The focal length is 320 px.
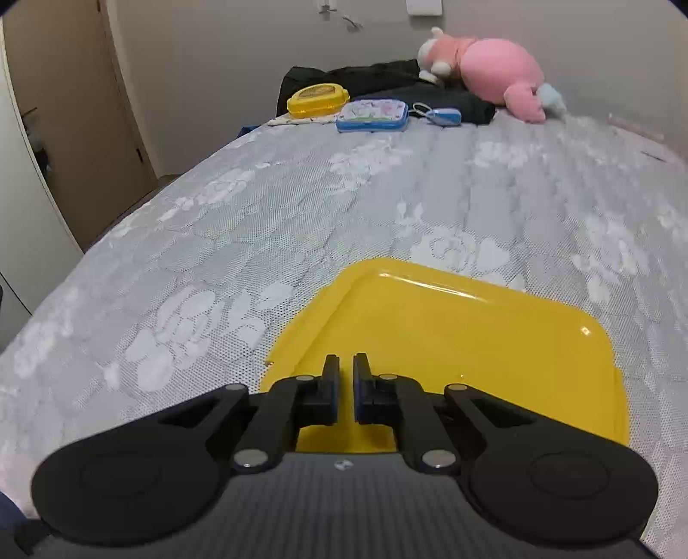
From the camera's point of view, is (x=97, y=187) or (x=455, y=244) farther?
(x=97, y=187)

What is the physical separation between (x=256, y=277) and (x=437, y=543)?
0.316 meters

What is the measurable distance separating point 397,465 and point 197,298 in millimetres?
319

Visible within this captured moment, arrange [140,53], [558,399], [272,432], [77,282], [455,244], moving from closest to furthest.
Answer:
[272,432], [558,399], [455,244], [77,282], [140,53]

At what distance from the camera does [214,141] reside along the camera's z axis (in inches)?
61.70

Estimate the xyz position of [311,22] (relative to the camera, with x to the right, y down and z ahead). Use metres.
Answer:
(-0.136, -1.112, 0.971)

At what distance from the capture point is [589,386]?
0.127m

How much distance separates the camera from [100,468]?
1.67 inches

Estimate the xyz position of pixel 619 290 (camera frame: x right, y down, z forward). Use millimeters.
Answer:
(302, -3, 256)

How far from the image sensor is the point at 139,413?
23.3 centimetres

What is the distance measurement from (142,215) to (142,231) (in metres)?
0.065

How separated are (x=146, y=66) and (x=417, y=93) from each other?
1.764 meters

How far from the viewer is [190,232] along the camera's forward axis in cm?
43.0

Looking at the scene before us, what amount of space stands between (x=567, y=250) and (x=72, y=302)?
676 millimetres

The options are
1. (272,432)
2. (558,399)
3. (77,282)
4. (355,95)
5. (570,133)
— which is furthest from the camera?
(355,95)

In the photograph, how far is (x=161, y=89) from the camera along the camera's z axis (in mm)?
1411

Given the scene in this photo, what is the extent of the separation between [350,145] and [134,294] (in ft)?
1.457

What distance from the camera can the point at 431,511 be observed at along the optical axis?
43 mm

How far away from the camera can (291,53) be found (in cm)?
109.9

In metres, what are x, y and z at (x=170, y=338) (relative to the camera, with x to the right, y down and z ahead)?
(-0.176, 0.046, 0.290)

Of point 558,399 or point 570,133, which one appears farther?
point 570,133

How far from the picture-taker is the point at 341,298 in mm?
190

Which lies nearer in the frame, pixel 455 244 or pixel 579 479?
pixel 579 479
